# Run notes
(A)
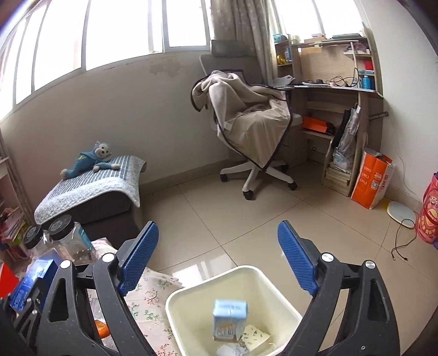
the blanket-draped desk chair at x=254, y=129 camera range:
31.3 inches.
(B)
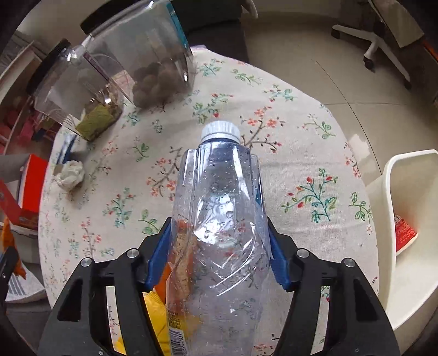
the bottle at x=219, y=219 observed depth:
3.4 inches.
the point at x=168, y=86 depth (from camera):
7.1 inches.
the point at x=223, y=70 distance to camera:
7.7 inches.
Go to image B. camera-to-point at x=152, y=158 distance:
6.8 inches.
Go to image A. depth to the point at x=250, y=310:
15.7 inches.
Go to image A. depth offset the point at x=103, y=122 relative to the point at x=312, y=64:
-7.1 inches.
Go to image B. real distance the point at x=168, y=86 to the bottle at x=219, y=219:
6.9 inches.
